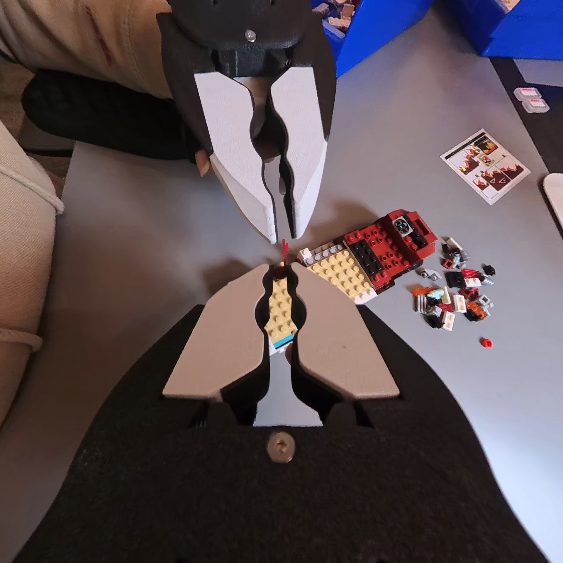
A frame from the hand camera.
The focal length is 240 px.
Input: Looking at this photo, is point (102,272) or point (549,210) farther from where the picture was taken?
Output: point (549,210)
Input: Looking at this photo, is point (27,148) or point (208,397) farther from where the picture was taken?
Output: point (27,148)
Input: Looking at this photo, is point (7,405) or point (490,208) farther from where the picture was taken?
Output: point (490,208)
